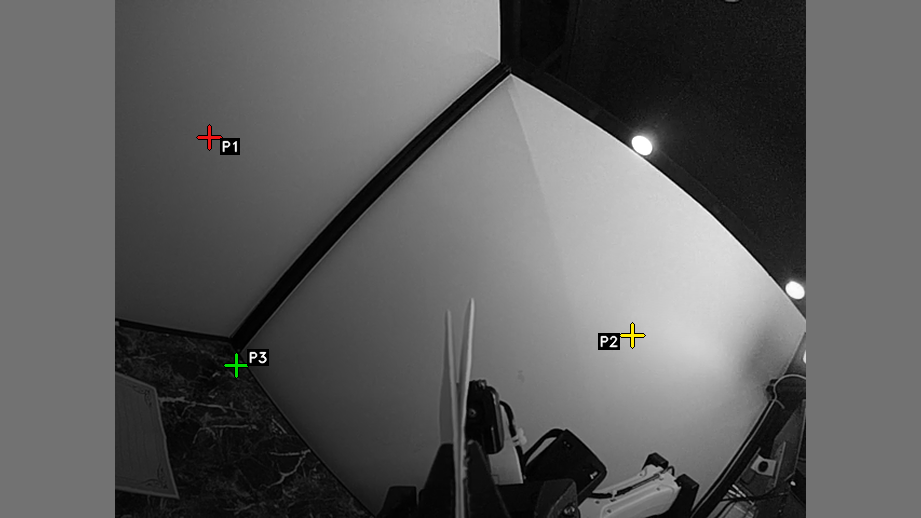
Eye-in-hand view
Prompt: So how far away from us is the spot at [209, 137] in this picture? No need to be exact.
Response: I'd say 17 inches.

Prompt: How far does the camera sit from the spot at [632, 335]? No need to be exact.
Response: About 26 inches.

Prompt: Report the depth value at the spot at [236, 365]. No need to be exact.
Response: The spot at [236, 365] sits about 26 inches away.

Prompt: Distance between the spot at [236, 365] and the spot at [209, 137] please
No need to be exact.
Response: Straight line: 18 inches.

